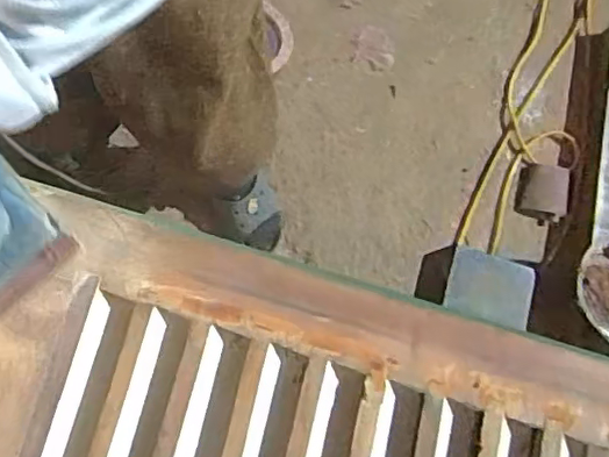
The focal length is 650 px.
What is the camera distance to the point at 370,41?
1361 millimetres

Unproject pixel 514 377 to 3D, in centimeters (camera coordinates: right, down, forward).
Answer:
(13.8, 10.0, 47.4)

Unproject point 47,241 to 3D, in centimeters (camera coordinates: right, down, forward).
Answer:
(-17.7, 0.9, 42.2)

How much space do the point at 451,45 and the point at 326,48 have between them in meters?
0.261

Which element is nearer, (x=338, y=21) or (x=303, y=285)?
(x=303, y=285)

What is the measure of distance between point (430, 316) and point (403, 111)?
0.908m

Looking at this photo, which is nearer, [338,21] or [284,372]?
[284,372]

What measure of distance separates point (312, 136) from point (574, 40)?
1.960ft

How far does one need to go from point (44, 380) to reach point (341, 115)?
995 mm

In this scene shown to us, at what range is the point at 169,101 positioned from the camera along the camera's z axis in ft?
2.207

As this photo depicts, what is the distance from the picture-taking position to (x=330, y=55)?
1.346 m

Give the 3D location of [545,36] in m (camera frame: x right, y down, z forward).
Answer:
(0.493, -0.406, 1.443)

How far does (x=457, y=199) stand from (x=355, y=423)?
934 millimetres

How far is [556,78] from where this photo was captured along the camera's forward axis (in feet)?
4.641

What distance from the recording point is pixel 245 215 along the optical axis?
46.02 inches

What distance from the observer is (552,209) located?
135.8cm

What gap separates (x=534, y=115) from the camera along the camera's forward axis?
1.399 m

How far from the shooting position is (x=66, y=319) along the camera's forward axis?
433mm

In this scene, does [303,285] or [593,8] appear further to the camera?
[593,8]

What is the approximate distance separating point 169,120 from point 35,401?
374 mm

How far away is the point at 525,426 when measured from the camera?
471 millimetres
